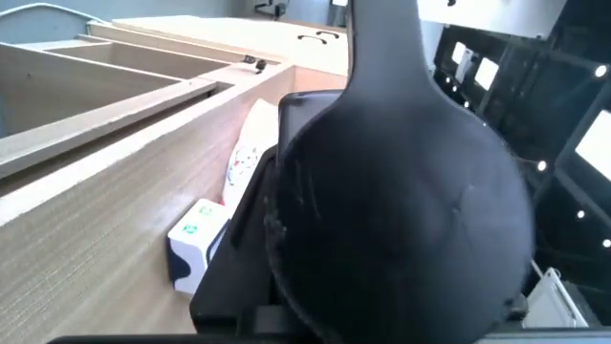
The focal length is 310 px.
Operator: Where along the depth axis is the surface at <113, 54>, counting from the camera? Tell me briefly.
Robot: I'd estimate 991 millimetres.
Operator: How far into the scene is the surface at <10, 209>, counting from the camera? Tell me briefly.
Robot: Depth: 220 millimetres.
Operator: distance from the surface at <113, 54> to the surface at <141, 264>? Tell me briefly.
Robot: Around 884 millimetres, point to point.
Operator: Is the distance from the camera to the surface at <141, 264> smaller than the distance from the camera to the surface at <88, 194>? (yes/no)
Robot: No
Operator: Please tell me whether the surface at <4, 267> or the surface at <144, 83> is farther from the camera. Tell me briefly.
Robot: The more distant is the surface at <144, 83>.
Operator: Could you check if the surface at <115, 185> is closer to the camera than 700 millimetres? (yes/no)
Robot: Yes
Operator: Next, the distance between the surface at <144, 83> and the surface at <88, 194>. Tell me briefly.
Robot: Straight line: 524 millimetres.
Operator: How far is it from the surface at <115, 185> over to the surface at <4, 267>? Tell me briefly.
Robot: ~106 millimetres
